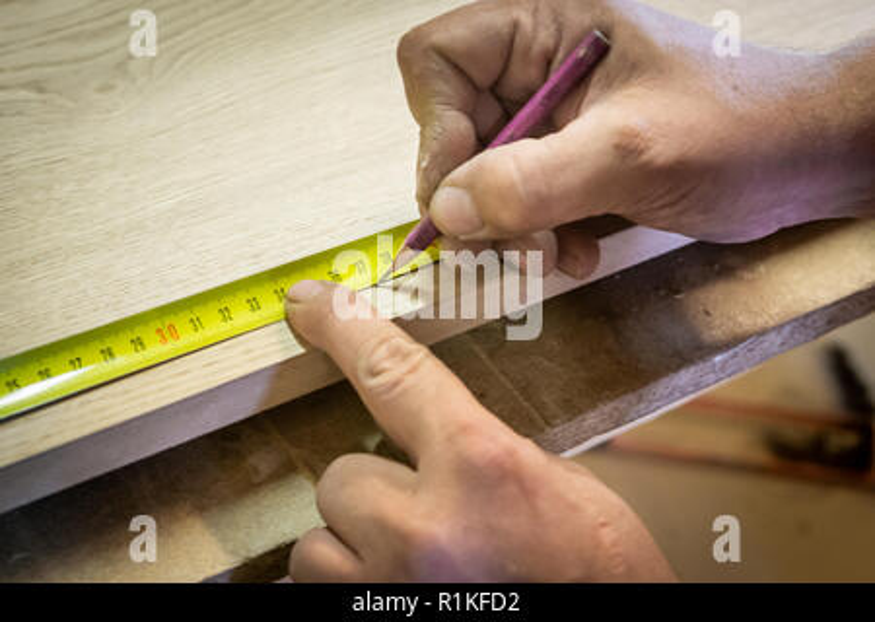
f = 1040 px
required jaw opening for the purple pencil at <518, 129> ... 0.7 cm
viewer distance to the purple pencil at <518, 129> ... 31.6 cm
